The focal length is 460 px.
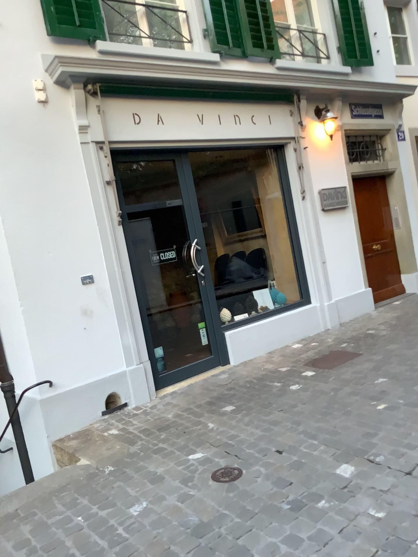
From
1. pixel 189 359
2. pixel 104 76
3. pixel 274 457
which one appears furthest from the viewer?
pixel 189 359

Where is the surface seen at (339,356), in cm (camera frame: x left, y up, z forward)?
(-129, -83, 454)

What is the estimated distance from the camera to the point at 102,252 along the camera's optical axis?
4227 millimetres

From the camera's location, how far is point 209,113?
490 centimetres

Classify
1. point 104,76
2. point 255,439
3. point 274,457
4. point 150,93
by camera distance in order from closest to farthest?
1. point 274,457
2. point 255,439
3. point 104,76
4. point 150,93

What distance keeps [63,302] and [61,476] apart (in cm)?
146

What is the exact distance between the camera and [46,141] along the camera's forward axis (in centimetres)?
396

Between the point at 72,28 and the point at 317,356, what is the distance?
3860mm

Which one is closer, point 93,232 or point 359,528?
point 359,528

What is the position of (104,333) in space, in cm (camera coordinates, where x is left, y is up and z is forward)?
(94, -55, 420)

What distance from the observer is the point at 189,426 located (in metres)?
3.50

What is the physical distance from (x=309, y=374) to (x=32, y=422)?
8.08 ft

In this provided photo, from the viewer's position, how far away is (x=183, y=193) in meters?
4.91

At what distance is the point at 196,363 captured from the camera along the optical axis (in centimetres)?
491

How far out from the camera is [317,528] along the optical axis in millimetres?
2137

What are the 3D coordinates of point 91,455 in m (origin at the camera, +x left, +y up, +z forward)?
(0.85, -1.32, 3.35)

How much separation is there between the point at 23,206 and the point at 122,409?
6.39ft

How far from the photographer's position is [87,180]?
4.19 m

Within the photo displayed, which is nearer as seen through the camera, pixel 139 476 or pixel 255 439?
pixel 139 476

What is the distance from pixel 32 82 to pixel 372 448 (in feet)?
12.5

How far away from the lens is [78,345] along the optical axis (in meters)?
4.05

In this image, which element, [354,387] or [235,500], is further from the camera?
[354,387]

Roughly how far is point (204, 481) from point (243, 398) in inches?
50.3
